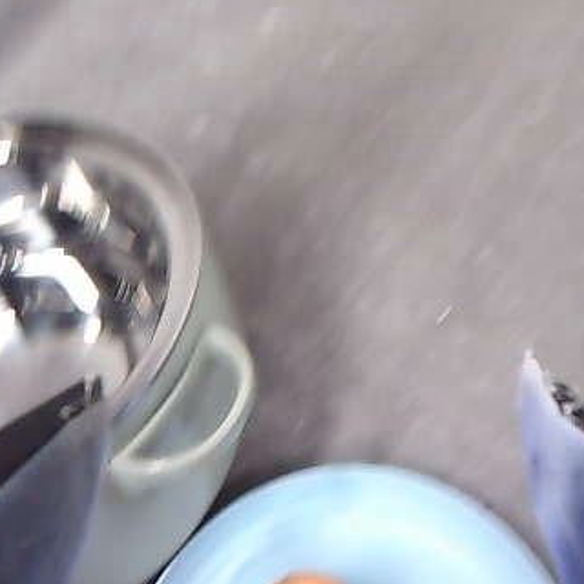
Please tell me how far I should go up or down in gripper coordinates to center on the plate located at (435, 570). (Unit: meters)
Down: 0.218m.

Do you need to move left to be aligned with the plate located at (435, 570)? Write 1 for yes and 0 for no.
0

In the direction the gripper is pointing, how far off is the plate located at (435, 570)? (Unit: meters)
Approximately 0.194m.

